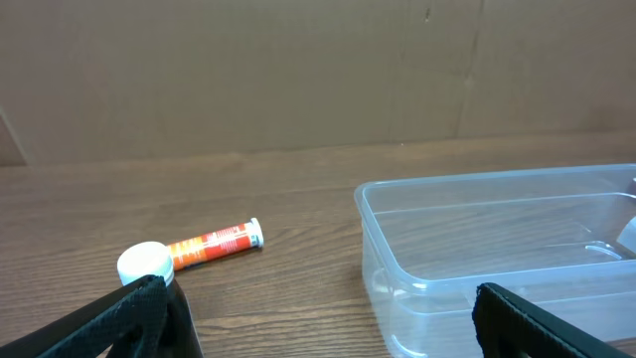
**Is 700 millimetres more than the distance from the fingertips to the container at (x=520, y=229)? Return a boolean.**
True

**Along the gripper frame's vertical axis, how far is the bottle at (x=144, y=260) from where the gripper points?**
58 millimetres down

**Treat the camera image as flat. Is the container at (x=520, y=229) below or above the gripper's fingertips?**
Above

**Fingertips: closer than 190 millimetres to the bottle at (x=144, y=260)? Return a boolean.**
True

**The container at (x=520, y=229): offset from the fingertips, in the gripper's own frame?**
224 millimetres right, then 134 millimetres down, then 227 millimetres forward

